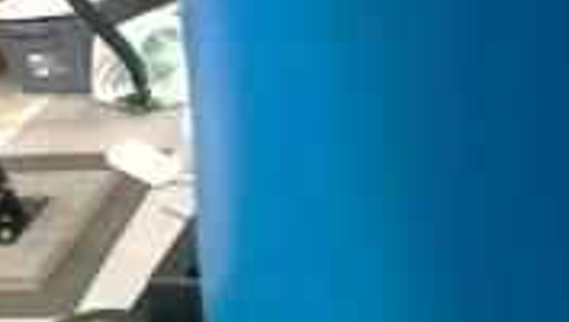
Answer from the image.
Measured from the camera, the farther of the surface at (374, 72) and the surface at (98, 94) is the surface at (98, 94).
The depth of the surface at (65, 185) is 2.04 m.
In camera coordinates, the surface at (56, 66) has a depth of 2.84 m.
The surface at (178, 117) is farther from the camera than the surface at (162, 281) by 2.29 m.
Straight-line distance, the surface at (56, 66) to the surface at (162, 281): 2.90 m.
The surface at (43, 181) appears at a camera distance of 2.09 m.
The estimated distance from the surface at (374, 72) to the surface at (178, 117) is 2.37 m.
